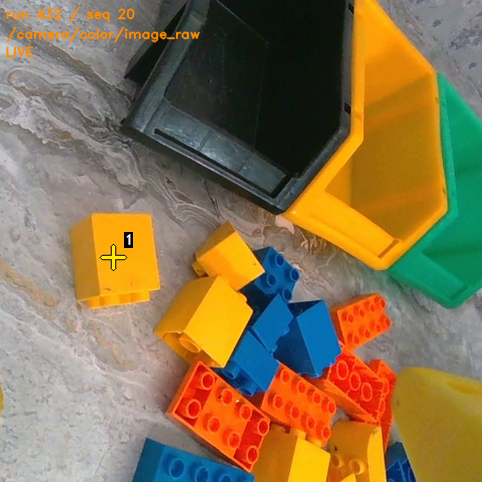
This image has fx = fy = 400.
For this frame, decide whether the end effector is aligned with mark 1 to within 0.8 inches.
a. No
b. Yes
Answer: a. No
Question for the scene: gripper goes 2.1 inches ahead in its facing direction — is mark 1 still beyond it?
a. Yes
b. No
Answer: a. Yes
